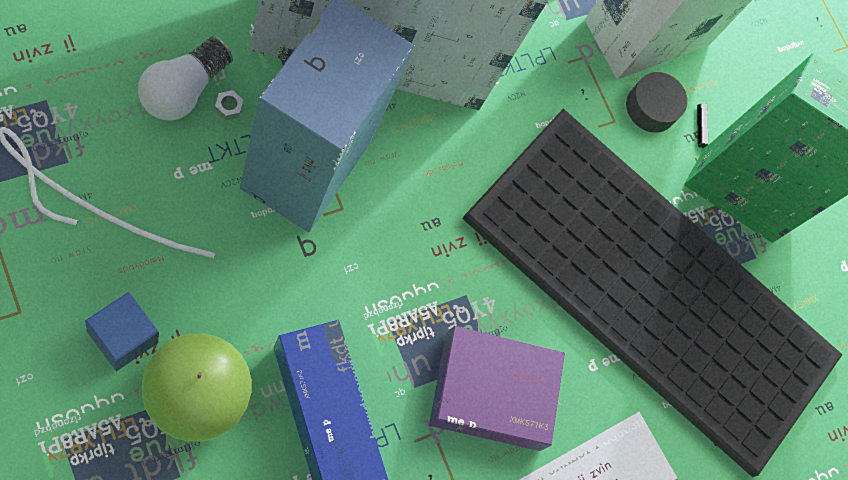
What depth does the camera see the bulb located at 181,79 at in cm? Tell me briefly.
It's roughly 88.0 centimeters from the lens.
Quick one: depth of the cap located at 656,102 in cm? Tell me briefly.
Around 98.9 centimeters.
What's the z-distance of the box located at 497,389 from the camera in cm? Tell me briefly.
Its depth is about 87.3 centimeters.
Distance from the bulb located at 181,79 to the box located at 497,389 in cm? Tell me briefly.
32.5 centimeters or so.
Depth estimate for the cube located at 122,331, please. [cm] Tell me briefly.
Estimated at 82.0 centimeters.
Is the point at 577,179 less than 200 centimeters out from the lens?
yep
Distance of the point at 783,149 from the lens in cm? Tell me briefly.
Depth: 88.5 centimeters.
